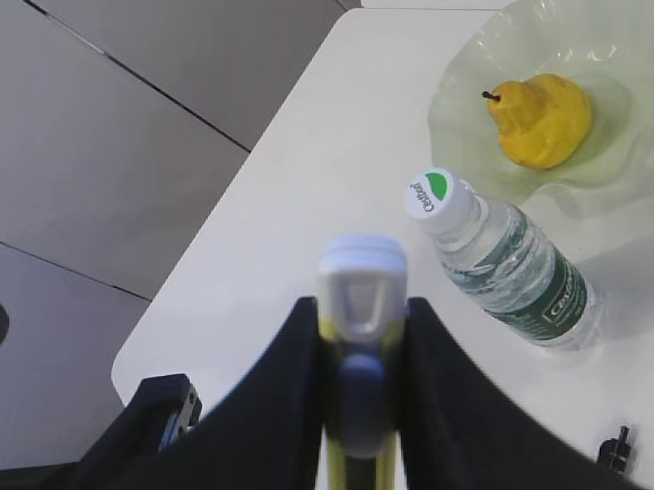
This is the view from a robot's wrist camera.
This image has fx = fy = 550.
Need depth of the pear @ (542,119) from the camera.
About 16.4 inches

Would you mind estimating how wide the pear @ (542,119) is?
About 2.8 inches

